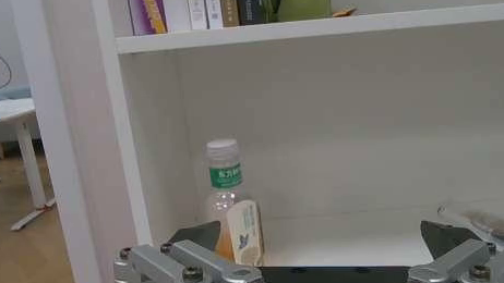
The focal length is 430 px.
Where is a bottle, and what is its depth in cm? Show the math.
Pixel: (228, 191)
Edges: (206, 199), (244, 199)
Size in the image = 244 - 206 = 38 px
Real size ≈ 5.1 cm
Distance from the camera = focal length · real size / size in the image = 430 · 5.1 / 38 = 57.7 cm
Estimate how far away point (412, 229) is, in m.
0.708
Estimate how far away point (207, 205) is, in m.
0.563
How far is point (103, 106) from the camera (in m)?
0.748
